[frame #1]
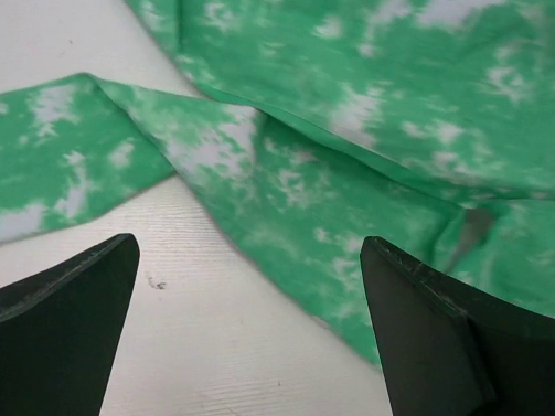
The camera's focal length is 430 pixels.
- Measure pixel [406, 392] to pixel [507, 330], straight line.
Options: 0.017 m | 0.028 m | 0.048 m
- 0.048 m
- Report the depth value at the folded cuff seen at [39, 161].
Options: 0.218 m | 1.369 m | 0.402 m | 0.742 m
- 0.402 m
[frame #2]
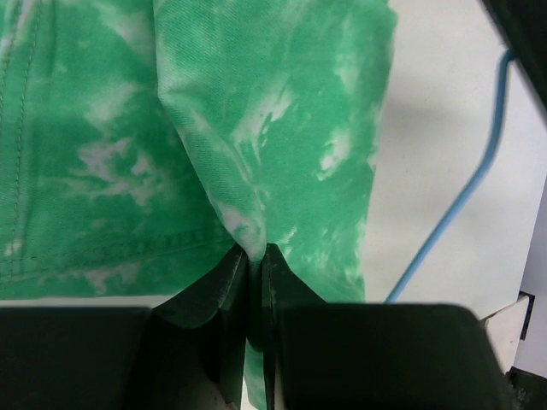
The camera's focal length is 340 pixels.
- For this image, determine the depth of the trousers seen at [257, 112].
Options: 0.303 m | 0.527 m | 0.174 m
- 0.174 m
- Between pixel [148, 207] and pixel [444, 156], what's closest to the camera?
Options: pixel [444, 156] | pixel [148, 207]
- pixel [148, 207]
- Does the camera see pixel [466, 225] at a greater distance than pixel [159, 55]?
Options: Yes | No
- Yes
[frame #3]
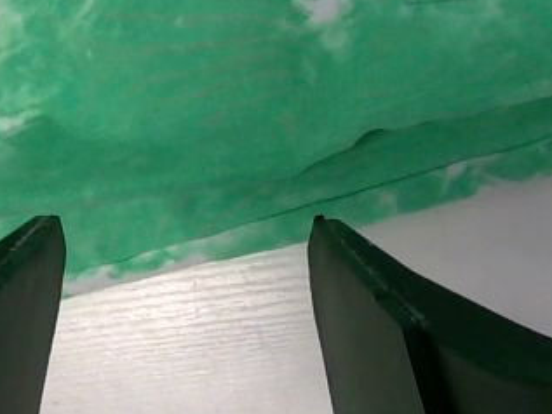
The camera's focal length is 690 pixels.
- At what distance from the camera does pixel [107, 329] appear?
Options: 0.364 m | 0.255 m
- 0.255 m
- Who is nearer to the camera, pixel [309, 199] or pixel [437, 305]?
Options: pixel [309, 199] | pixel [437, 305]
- pixel [437, 305]
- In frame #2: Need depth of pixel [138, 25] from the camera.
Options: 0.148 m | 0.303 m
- 0.148 m
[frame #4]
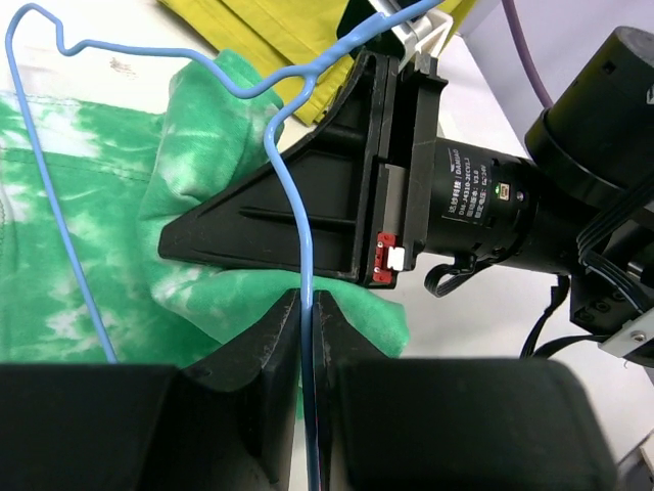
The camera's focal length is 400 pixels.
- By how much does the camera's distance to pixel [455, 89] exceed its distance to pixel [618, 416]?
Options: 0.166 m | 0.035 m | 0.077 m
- 0.166 m
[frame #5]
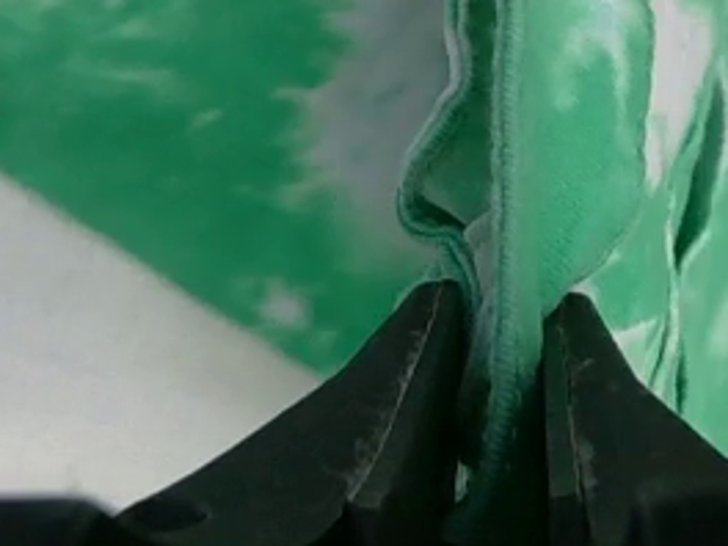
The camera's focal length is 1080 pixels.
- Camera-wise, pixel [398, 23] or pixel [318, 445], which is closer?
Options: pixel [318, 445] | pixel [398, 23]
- pixel [318, 445]
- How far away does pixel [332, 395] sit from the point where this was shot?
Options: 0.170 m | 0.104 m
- 0.104 m
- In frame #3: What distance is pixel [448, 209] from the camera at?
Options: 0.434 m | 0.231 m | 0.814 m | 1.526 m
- 0.231 m
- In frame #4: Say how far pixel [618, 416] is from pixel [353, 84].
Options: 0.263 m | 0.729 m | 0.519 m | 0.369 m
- 0.519 m
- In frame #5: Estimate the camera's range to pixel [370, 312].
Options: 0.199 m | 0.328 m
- 0.328 m
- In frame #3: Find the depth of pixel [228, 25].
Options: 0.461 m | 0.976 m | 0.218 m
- 0.218 m
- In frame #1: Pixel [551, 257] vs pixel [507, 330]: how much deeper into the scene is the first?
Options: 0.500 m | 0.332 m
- 0.332 m
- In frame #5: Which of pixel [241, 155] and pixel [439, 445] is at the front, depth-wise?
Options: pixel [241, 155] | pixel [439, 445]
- pixel [439, 445]
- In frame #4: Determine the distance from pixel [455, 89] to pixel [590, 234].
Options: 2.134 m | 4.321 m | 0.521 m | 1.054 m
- 0.521 m
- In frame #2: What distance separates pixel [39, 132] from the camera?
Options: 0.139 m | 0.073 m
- 0.139 m
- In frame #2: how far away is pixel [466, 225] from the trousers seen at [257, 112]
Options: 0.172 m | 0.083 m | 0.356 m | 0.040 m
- 0.356 m
